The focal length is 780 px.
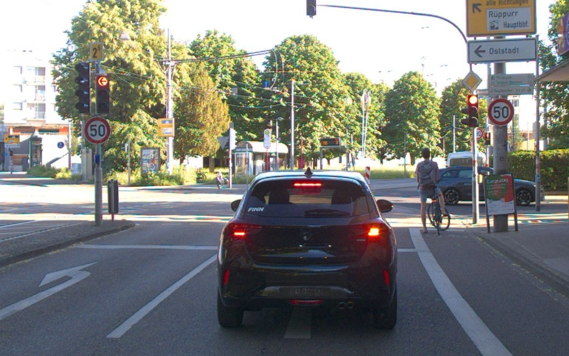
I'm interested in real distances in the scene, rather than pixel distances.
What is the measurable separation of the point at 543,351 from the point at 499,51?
11655mm

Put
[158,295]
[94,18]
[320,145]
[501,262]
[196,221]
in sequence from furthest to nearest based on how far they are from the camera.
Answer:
[320,145]
[94,18]
[196,221]
[501,262]
[158,295]

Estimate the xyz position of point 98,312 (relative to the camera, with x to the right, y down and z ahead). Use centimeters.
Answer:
(-189, 131, 814)

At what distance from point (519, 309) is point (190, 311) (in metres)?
3.47

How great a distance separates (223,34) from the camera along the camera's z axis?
7764cm

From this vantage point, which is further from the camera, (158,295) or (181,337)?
(158,295)

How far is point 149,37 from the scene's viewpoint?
61.3 meters

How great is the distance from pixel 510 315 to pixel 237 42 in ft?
236

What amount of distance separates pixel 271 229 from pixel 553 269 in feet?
16.7

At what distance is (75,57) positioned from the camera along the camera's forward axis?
59.5 m

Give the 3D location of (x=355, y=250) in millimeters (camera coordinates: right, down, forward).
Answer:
(636, 618, 6952)

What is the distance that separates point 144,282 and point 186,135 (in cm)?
5333

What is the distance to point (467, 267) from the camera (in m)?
11.6

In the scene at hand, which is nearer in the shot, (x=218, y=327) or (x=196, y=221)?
(x=218, y=327)

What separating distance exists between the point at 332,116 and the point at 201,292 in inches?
2683

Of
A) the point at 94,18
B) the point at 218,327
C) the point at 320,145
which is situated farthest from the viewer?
the point at 320,145

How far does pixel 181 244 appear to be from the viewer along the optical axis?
14.8 m

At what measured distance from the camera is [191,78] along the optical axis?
64.8 meters

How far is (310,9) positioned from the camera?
2060 centimetres

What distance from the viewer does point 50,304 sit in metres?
8.69

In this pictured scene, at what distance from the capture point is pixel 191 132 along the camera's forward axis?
62.7 m

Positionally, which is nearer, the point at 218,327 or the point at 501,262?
the point at 218,327

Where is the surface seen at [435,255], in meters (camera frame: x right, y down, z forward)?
(2.54, 1.26, 13.08)
